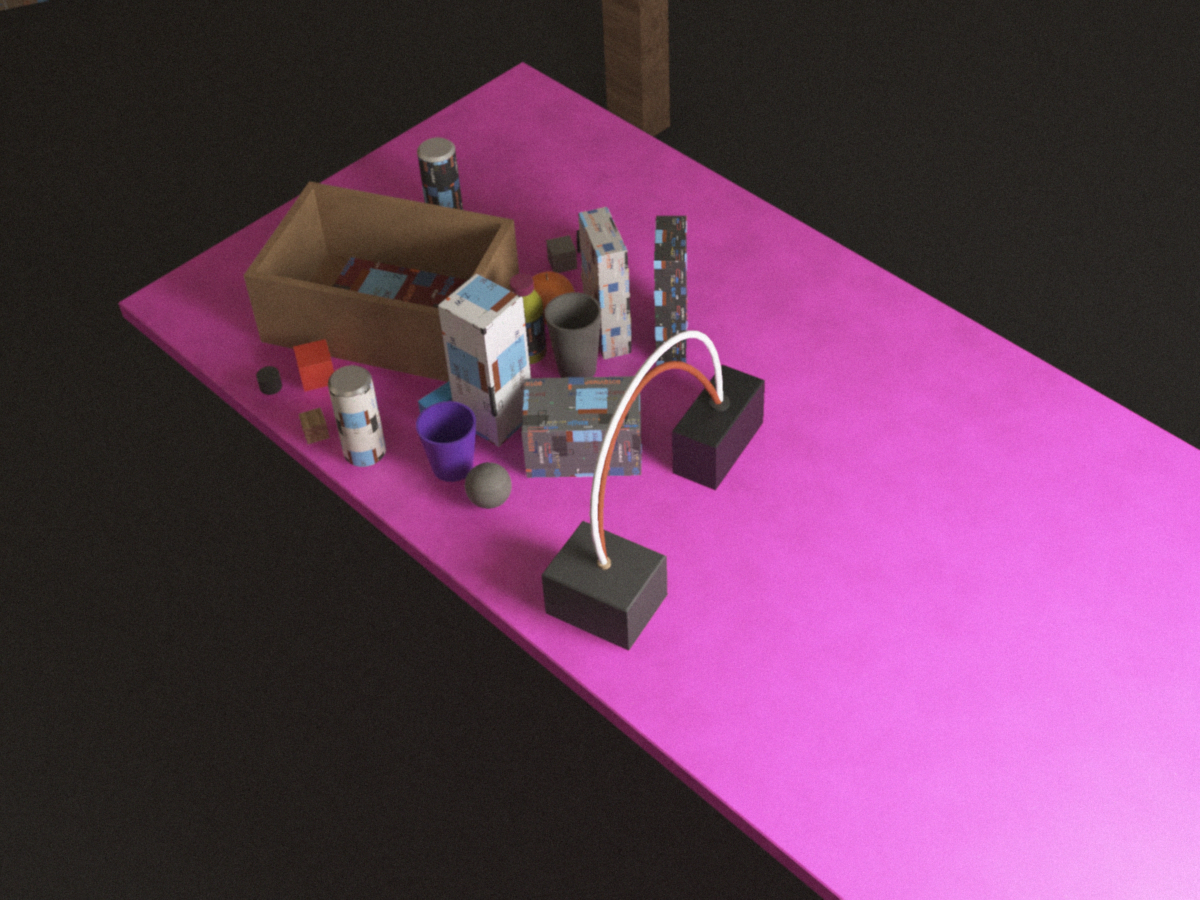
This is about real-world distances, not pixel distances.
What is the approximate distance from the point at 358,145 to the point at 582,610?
2.253 meters

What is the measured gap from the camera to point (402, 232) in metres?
2.311

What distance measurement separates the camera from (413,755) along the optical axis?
2.783m

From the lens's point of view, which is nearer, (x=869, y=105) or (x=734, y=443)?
(x=734, y=443)

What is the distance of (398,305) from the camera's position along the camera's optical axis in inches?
84.16

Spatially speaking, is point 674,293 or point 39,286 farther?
point 39,286

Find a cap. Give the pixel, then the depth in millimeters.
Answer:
[269,380], 2194 millimeters

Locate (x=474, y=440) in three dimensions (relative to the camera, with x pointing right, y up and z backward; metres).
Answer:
(-0.154, 0.012, -2.066)

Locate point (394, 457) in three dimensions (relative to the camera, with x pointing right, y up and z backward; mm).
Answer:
(-259, -9, -2125)

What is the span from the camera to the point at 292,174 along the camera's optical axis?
3.838 m

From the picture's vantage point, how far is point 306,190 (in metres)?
2.302

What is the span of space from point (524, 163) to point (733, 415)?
2.204 ft

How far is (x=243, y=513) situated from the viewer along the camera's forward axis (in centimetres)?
315.5

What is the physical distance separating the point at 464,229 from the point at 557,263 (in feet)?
0.475

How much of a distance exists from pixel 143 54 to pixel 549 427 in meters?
2.590

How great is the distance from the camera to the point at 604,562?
188.9 centimetres

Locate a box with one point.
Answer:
[670, 284]

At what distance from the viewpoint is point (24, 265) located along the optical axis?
3664 mm

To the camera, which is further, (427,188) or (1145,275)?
(1145,275)
